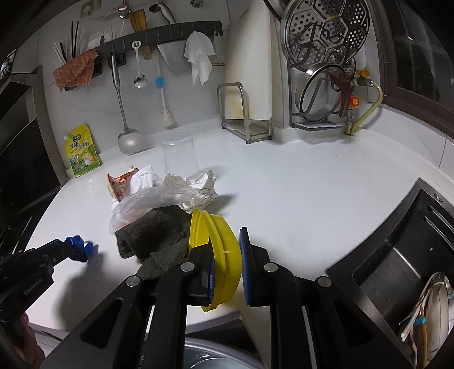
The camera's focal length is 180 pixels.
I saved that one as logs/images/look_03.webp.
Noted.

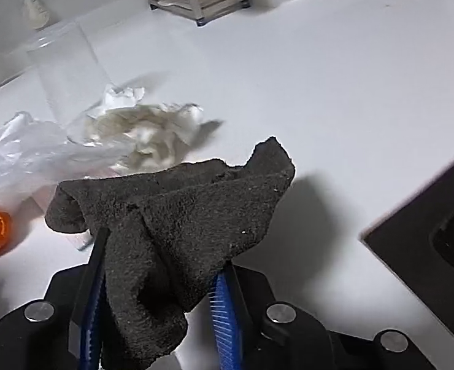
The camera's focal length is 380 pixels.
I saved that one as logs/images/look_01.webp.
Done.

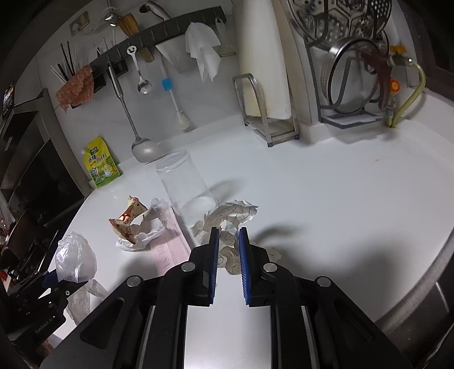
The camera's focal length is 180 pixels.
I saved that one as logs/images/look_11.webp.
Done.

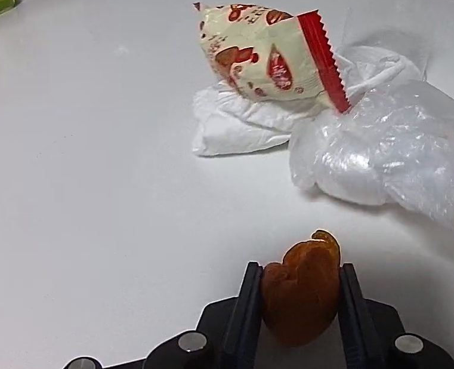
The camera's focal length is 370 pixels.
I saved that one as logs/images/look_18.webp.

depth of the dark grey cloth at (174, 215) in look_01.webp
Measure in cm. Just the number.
10.9
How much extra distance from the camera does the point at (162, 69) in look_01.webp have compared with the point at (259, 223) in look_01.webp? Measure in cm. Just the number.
26.3
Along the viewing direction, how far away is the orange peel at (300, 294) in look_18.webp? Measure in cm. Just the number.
9.9
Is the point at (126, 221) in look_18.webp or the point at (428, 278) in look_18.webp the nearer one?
point at (428, 278) in look_18.webp
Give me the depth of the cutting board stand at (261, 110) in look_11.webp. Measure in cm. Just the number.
32.3
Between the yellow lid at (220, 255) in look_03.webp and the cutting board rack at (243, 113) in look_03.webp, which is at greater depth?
cutting board rack
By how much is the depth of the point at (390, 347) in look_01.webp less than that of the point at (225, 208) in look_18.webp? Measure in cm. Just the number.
9.2
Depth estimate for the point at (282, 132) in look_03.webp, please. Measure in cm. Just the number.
42.5
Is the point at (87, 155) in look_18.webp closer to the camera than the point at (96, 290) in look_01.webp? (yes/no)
no
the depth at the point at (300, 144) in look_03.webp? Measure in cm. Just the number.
42.6
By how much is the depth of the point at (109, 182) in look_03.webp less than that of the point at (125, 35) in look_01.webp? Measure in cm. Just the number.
32.0
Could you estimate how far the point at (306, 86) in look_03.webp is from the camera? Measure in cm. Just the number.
30.2
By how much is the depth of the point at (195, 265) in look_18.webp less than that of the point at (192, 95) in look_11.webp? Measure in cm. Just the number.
32.9
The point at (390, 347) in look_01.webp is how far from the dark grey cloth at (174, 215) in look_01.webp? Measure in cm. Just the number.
6.9
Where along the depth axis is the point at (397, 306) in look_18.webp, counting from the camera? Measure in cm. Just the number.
12.6
